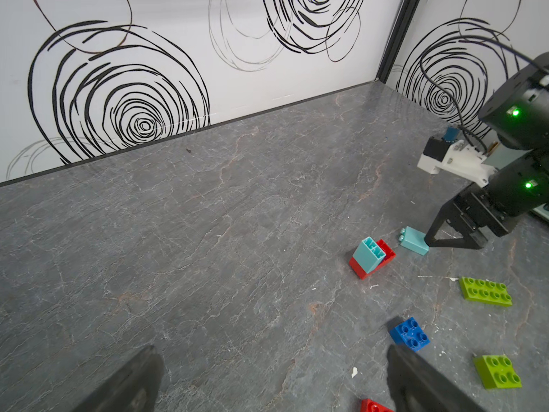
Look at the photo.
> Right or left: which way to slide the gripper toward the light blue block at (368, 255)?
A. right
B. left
A
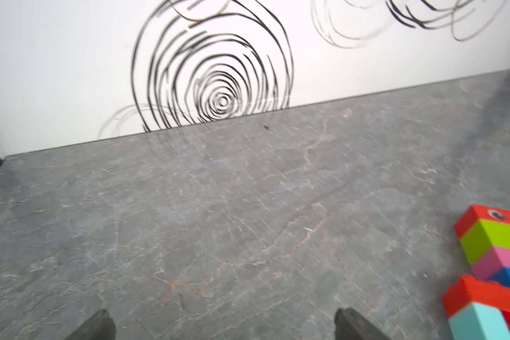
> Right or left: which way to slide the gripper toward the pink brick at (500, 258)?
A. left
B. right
B
